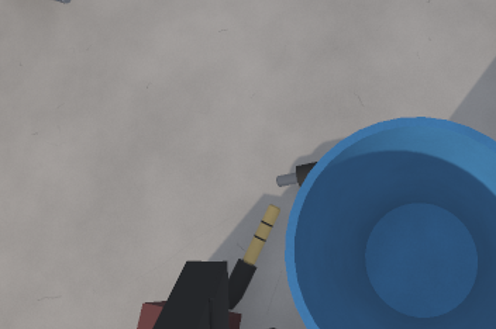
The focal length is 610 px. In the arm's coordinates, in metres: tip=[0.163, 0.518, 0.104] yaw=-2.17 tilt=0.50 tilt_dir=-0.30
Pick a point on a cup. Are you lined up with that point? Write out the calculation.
Cup: pixel (416, 255)
Going straight down, the gripper lands at: (400, 287)
Gap right in the image ≈ 0.008 m
Gap up in the image ≈ 0.015 m
Image right, in the arm's axes = (cos(yaw), sin(yaw)) = (cos(-2.17), sin(-2.17)) = (-0.564, -0.826)
Image up, in the arm's axes = (-sin(yaw), cos(yaw)) = (0.826, -0.564)
Move = gap right · image right + gap up · image up = 0.008 · (-0.564, -0.826) + 0.015 · (0.826, -0.564) = (0.008, -0.015) m
New position = tip + move = (0.163, 0.518) + (0.008, -0.015) = (0.171, 0.503) m
Distance to move = √(0.008² + (-0.015)²) = 0.017 m
Lined up (within 0.02 m)? 0.017 < 0.02, so yes
